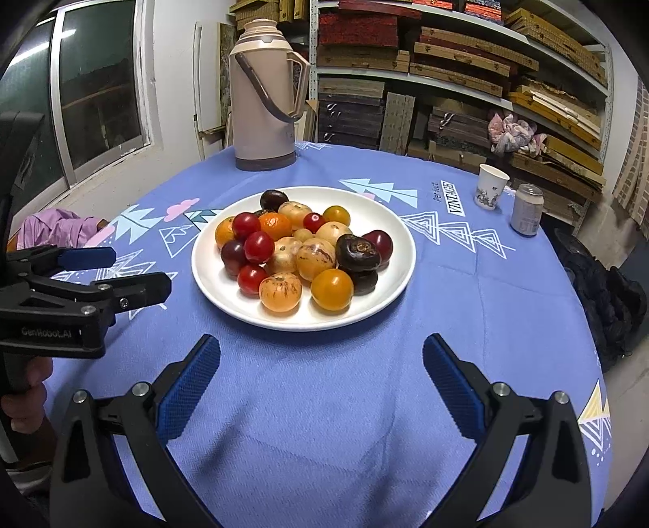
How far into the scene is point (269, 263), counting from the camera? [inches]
10.1 in

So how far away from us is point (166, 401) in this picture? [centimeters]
6.1 cm

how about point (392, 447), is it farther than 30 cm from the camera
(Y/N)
N

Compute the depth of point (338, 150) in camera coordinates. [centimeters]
64.7 cm

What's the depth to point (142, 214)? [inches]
15.4 in

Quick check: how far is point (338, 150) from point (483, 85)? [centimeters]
104.2 cm

